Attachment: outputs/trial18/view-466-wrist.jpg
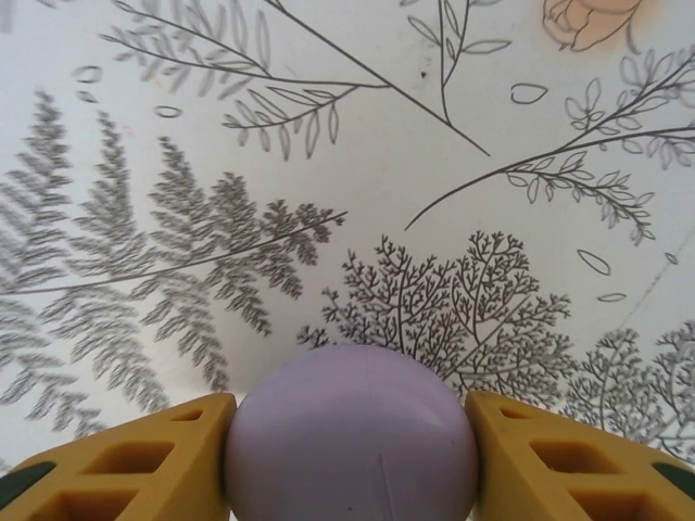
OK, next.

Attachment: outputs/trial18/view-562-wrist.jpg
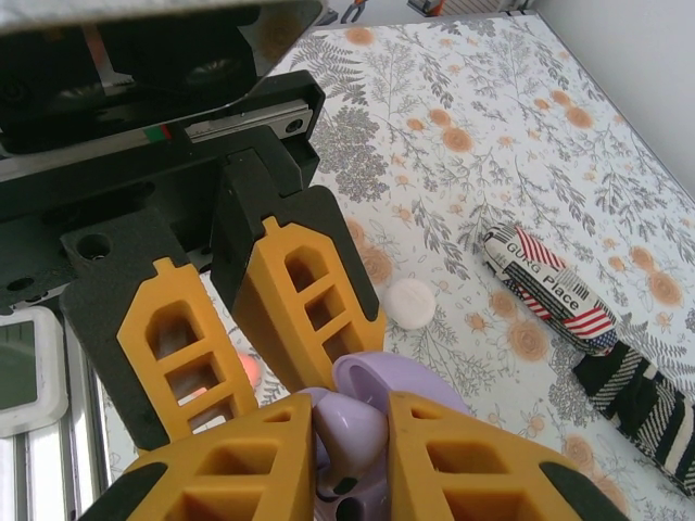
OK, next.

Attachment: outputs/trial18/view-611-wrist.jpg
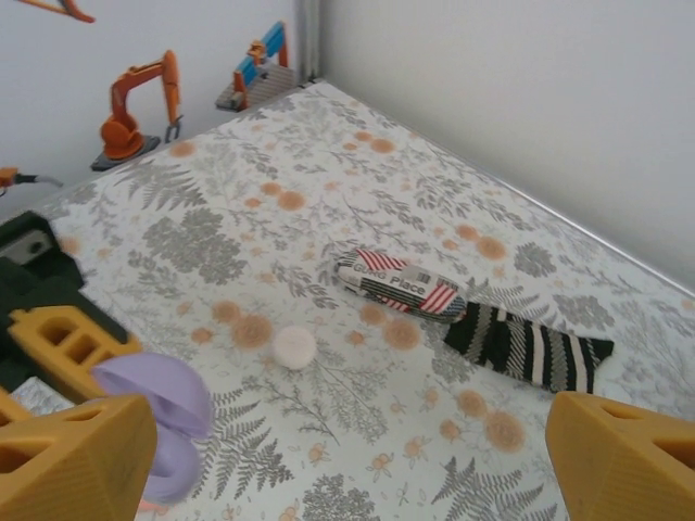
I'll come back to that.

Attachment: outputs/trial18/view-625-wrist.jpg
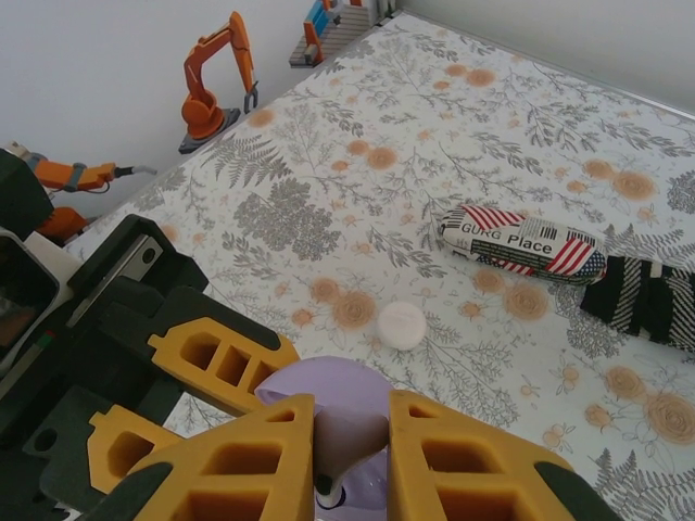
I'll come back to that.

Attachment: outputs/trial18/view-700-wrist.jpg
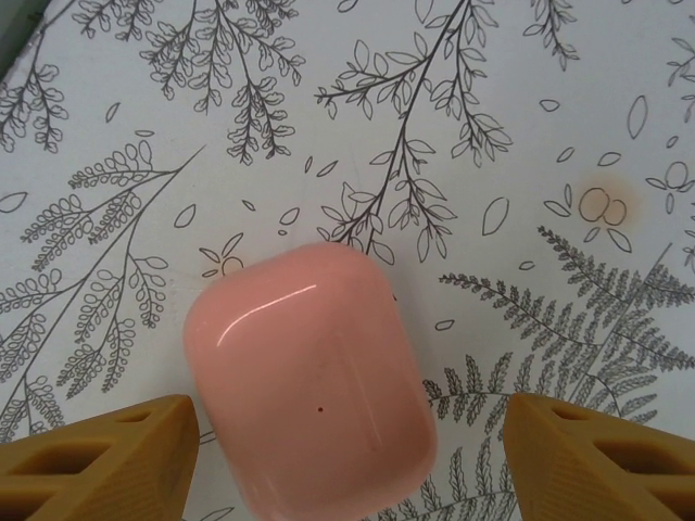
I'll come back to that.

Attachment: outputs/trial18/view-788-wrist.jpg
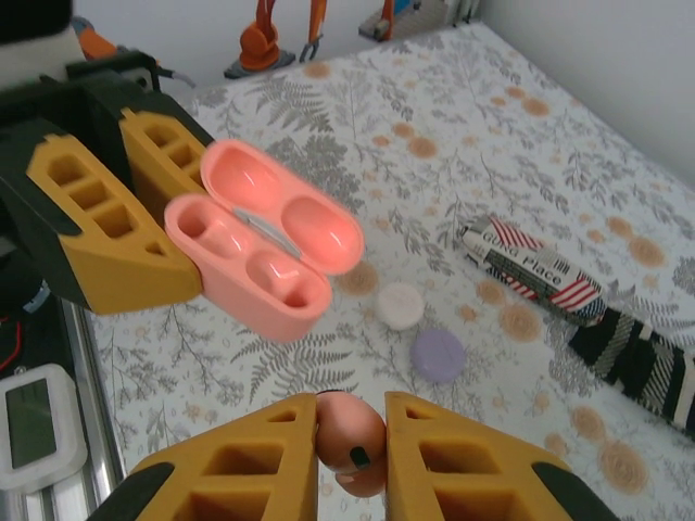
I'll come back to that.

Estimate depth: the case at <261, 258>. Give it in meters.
The case at <261, 258> sits about 0.14 m away.
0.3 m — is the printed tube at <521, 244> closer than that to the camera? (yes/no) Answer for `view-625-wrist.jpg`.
No
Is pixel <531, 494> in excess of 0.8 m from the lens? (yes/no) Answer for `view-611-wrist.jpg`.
No
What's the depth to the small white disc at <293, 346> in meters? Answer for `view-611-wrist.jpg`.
I'd estimate 0.46 m.
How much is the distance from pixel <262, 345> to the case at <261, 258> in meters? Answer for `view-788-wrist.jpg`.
It comes to 0.29 m.
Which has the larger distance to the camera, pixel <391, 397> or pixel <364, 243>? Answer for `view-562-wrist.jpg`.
That's pixel <364, 243>.
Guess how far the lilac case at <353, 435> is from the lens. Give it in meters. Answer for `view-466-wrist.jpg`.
About 0.07 m.
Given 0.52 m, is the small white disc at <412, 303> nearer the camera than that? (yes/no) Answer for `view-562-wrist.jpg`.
Yes
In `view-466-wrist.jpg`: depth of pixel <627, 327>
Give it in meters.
0.10 m or so.
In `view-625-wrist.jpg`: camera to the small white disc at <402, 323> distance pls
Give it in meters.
Around 0.41 m.
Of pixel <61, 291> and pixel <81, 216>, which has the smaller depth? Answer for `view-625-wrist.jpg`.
Pixel <61, 291>, I think.
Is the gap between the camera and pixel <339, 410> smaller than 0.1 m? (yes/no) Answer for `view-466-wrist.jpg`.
Yes
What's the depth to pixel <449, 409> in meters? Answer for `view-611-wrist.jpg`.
0.45 m or so.
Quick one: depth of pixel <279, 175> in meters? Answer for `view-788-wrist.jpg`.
It's 0.13 m away.
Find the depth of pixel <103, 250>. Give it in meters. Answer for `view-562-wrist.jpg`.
0.09 m, roughly.
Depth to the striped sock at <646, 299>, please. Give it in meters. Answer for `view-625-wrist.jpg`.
The striped sock at <646, 299> sits about 0.39 m away.
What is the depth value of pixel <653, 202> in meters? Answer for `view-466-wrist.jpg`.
Approximately 0.09 m.
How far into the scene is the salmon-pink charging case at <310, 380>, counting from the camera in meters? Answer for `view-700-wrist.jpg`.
Approximately 0.08 m.
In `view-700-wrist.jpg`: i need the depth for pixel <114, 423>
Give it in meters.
0.08 m or so.
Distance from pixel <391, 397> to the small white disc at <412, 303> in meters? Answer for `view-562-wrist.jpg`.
It's about 0.32 m.
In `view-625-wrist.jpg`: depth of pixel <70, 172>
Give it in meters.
0.61 m or so.
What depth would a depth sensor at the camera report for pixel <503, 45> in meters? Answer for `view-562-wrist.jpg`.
Around 0.65 m.
